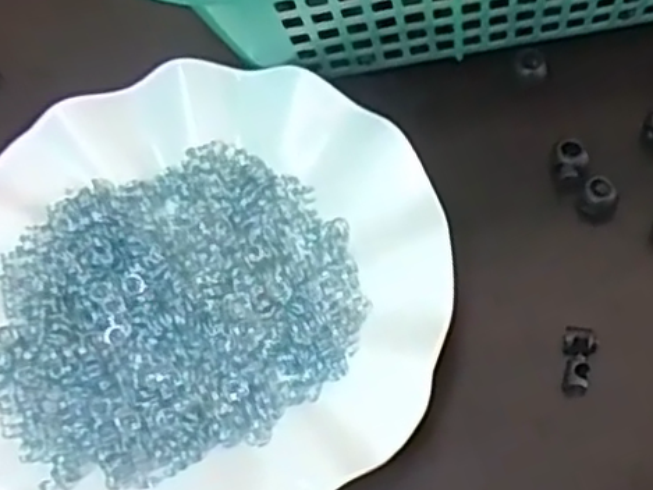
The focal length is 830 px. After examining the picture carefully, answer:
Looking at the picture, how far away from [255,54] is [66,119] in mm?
80

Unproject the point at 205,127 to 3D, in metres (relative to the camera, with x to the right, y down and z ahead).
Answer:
(-0.047, -0.046, 0.353)

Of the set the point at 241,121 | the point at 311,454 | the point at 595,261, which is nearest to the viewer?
the point at 311,454

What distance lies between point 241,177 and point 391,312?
8.6 centimetres

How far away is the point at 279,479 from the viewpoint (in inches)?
11.22

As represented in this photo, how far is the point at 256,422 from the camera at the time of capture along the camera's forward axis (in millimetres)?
302

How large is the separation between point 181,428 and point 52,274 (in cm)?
7.9

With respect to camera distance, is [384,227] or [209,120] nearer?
[384,227]

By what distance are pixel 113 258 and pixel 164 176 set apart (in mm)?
40

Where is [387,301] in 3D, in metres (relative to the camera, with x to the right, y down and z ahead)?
(0.023, 0.021, 0.309)

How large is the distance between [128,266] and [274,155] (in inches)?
2.80

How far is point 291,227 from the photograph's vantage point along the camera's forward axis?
0.334 metres

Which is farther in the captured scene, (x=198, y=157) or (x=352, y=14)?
(x=198, y=157)

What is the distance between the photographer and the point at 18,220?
0.346 metres

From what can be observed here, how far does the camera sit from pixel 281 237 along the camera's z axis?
332 millimetres

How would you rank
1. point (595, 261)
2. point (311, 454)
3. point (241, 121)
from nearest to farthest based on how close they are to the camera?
point (311, 454) → point (595, 261) → point (241, 121)

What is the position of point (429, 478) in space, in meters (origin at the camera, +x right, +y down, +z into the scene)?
(0.037, 0.084, 0.290)

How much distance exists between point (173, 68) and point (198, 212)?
0.060 meters

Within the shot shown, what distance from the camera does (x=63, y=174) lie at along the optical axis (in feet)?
1.160

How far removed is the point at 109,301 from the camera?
1.068ft

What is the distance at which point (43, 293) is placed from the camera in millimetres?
330

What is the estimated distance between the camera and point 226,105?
0.352 meters

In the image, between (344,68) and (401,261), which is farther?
(344,68)
